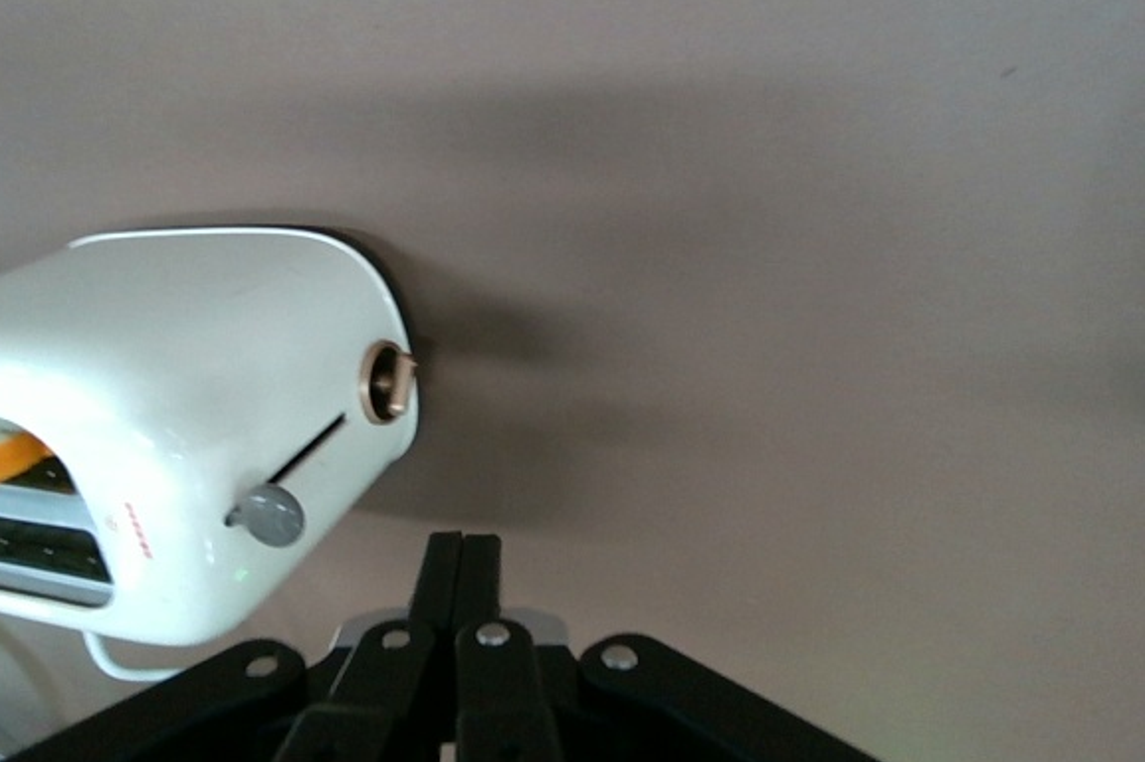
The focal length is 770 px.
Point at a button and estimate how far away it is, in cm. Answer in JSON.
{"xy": [274, 513], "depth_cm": 26.1}
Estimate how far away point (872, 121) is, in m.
0.28
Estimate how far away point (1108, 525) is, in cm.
30.6
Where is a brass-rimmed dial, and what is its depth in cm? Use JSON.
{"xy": [393, 377], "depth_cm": 35.4}
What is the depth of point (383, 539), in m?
0.45
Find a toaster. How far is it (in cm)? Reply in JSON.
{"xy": [177, 404], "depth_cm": 25.7}
